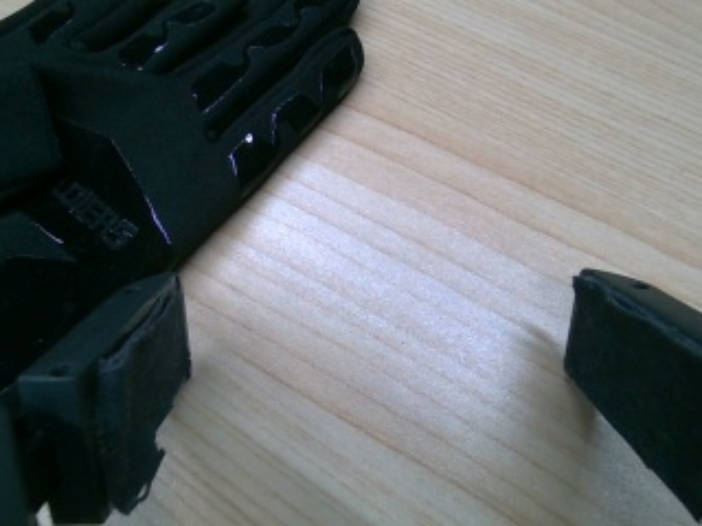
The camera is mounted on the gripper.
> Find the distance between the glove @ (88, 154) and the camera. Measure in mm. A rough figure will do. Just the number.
119
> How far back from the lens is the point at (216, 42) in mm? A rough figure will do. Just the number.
144
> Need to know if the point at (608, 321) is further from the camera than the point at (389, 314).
no
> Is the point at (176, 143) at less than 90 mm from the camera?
no
